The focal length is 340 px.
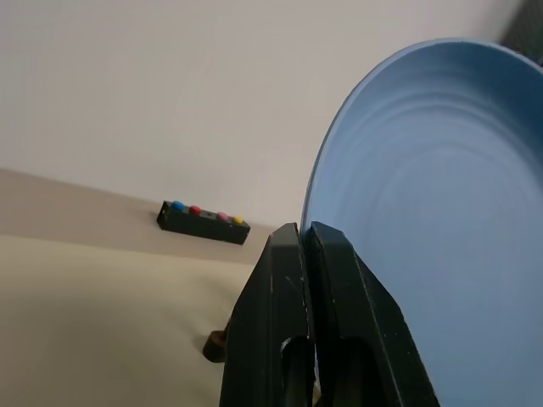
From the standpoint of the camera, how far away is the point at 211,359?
11.98 inches

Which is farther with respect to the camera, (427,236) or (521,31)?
(521,31)

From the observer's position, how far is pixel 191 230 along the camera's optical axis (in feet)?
1.88

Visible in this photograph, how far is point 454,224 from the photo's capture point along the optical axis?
0.479ft

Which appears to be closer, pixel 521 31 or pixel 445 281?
pixel 445 281

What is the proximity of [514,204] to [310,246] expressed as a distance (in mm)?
133

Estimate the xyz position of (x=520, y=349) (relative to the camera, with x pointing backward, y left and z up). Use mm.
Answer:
(-150, -113, -65)

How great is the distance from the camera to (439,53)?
0.441 ft

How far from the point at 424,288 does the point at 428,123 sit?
0.07 meters

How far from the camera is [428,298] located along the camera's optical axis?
5.33 inches

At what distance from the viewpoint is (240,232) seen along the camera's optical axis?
615 millimetres

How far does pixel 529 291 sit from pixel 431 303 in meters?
0.06

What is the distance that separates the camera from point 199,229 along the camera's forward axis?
578mm

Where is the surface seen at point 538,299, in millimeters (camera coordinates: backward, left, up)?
(-158, -128, -45)

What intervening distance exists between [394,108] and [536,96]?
8.0cm

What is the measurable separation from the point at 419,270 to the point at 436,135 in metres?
0.06

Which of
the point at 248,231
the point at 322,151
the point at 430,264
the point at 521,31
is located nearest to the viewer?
the point at 322,151

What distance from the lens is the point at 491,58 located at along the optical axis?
0.474 feet

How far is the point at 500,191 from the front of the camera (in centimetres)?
15.9

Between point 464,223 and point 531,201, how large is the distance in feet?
0.16

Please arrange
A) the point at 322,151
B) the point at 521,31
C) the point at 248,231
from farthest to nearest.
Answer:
the point at 521,31 → the point at 248,231 → the point at 322,151

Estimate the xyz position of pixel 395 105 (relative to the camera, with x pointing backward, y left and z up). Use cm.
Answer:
(-13.8, -5.2, 4.2)

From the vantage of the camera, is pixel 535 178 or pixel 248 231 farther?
pixel 248 231
